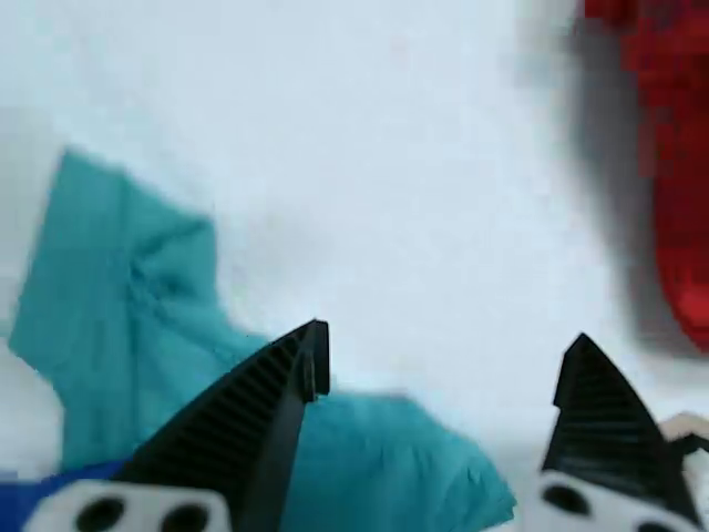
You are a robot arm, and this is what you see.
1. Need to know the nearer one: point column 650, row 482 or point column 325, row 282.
point column 650, row 482
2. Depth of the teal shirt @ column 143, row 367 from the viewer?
~0.239 m
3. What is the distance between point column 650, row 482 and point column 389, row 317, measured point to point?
~0.152 m
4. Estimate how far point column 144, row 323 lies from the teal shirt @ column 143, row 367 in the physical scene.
~0.024 m
